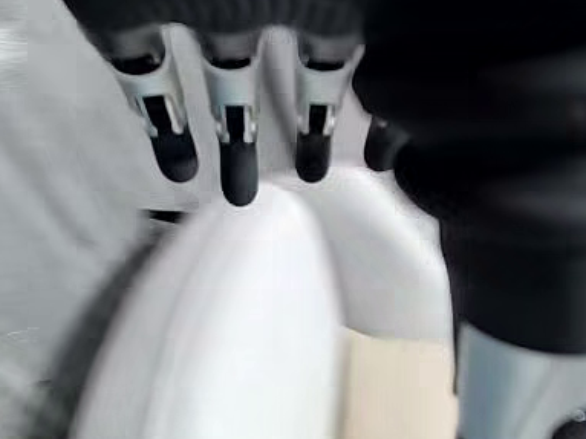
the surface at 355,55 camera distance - 5.1 inches
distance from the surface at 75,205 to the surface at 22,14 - 12.9 inches
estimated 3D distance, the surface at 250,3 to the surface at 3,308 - 30.9 inches
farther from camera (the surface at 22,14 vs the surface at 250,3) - the surface at 22,14
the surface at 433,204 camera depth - 2.4 inches
